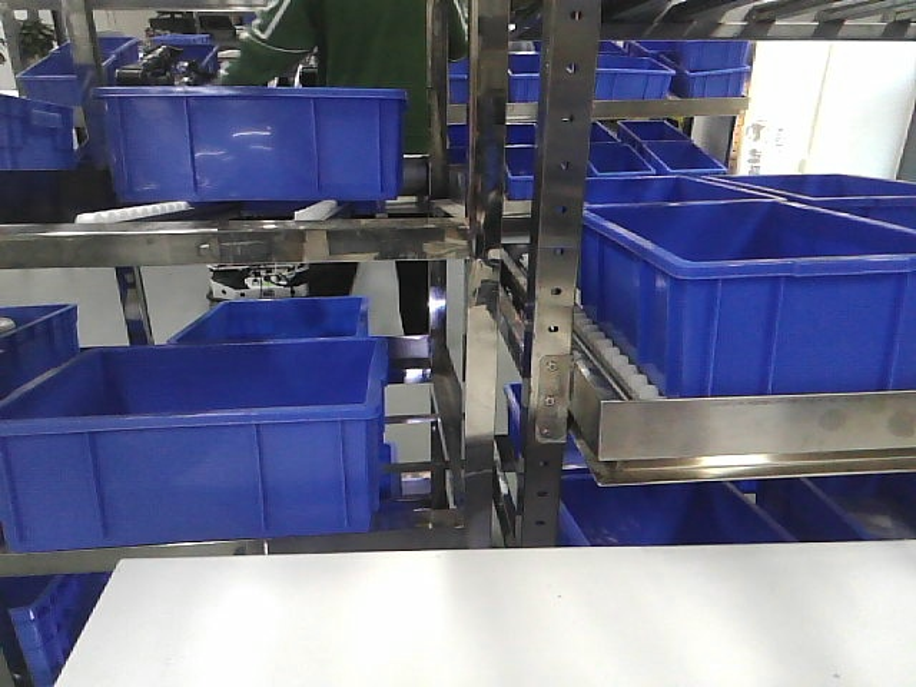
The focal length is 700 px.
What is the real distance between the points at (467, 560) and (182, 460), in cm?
36.8
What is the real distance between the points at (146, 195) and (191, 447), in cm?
48.1
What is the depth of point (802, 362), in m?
0.77
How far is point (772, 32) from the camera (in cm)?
146.1
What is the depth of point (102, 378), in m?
1.14
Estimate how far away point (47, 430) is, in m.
0.82
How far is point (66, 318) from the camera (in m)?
1.49
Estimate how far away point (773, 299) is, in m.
0.75
